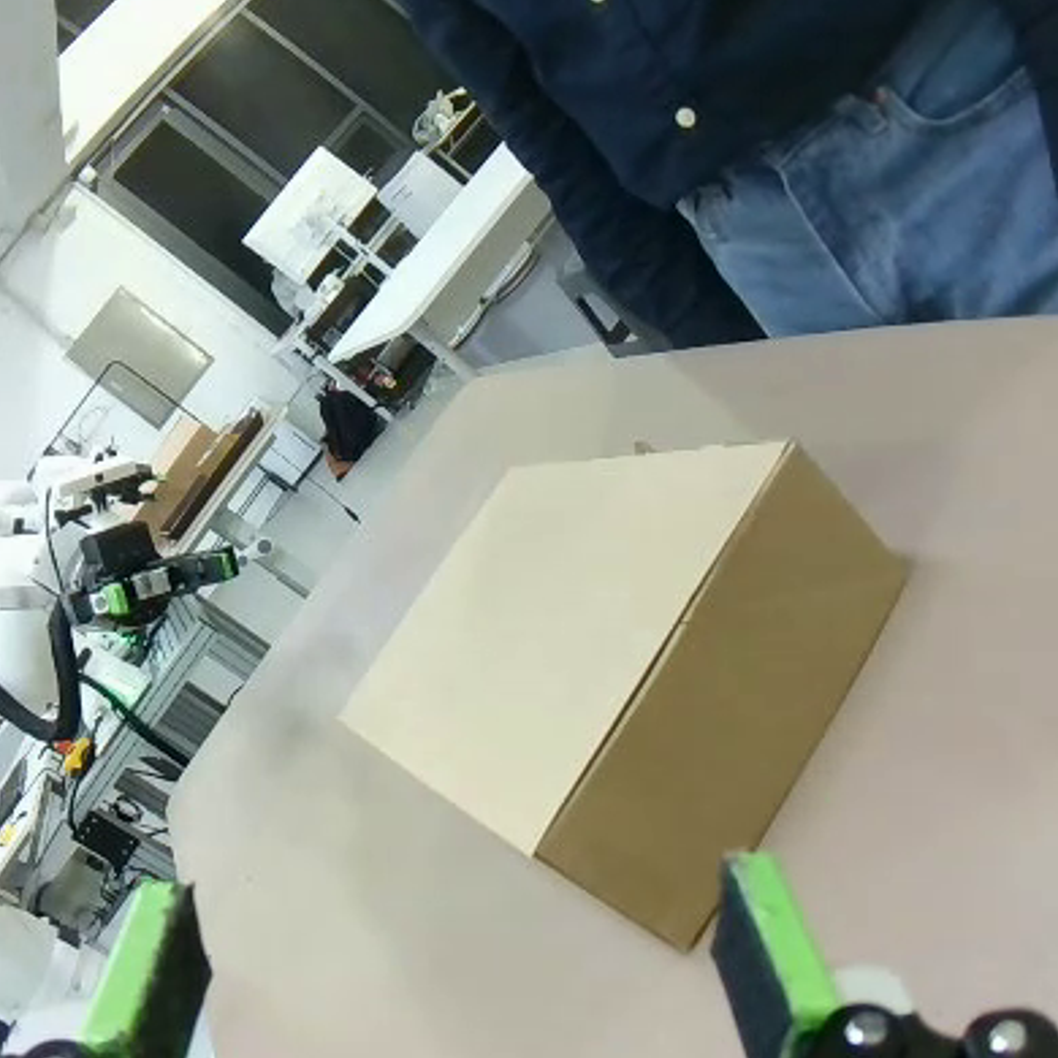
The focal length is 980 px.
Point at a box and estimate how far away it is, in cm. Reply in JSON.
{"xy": [619, 668], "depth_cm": 35.4}
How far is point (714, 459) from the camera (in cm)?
38.8
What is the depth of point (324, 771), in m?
0.76
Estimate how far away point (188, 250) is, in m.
5.61
